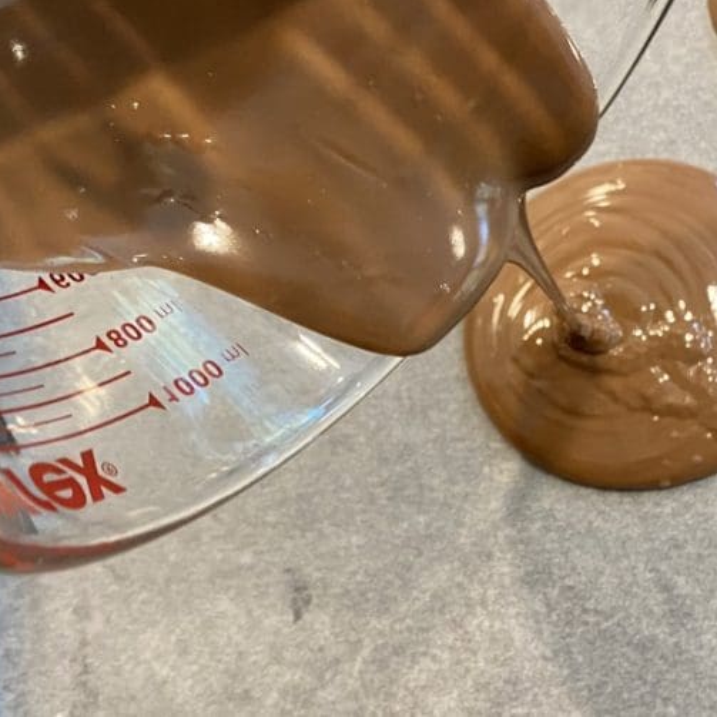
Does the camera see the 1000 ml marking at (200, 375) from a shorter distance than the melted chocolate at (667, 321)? yes
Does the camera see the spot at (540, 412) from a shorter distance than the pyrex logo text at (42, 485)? no
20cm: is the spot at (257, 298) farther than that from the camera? yes
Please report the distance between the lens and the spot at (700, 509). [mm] 560mm
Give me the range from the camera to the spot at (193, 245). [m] 0.41m
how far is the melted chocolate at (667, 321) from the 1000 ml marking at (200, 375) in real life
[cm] 20cm
